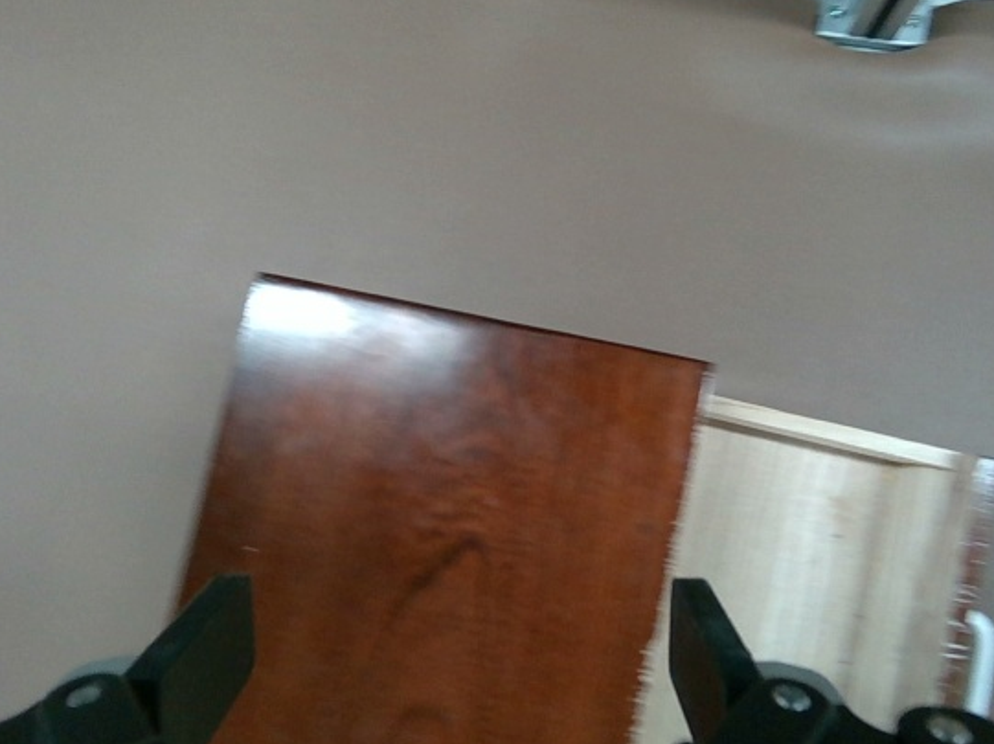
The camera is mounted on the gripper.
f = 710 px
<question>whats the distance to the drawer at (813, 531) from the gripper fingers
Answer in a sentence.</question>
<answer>Right now, the drawer at (813, 531) is 325 mm from the gripper tips.</answer>
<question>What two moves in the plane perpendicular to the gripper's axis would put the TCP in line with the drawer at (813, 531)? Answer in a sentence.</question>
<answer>In gripper coordinates, pointing the fingers straight at the drawer at (813, 531) calls for a shift of 193 mm to the right and 71 mm down.</answer>
